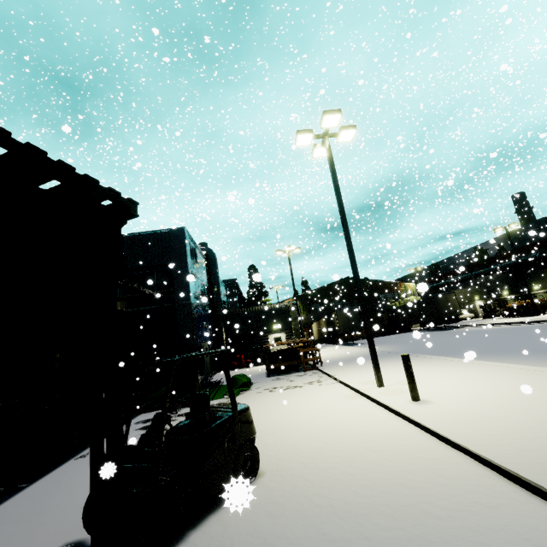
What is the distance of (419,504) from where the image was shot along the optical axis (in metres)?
3.45

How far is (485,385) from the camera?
24.7 ft

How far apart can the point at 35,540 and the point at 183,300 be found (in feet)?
44.4

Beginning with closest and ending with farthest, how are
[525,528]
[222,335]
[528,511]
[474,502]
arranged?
1. [525,528]
2. [528,511]
3. [474,502]
4. [222,335]

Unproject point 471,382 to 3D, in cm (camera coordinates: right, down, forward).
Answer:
(579, 319, 800)

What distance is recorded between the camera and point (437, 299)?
3195cm

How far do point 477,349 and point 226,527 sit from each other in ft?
54.2

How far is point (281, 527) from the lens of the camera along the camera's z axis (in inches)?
135

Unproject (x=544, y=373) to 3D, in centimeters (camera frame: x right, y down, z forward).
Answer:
(774, 284, 780)

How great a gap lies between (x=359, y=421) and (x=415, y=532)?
12.3 ft

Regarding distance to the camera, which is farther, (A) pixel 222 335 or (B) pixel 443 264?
(B) pixel 443 264

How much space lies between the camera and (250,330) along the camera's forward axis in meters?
24.9

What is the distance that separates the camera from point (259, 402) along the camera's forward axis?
10258 mm

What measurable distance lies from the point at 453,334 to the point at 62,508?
29157mm

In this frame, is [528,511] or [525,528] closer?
[525,528]

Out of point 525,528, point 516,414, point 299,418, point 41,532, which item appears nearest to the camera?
point 525,528

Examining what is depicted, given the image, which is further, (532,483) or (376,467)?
(376,467)

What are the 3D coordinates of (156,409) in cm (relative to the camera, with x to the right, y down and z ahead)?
(-488, 570, 1145)

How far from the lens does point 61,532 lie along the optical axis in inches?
159

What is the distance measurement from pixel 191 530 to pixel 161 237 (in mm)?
16895

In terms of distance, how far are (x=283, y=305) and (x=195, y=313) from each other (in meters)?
6.10

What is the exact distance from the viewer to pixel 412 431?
564 centimetres

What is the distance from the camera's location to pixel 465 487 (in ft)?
11.9
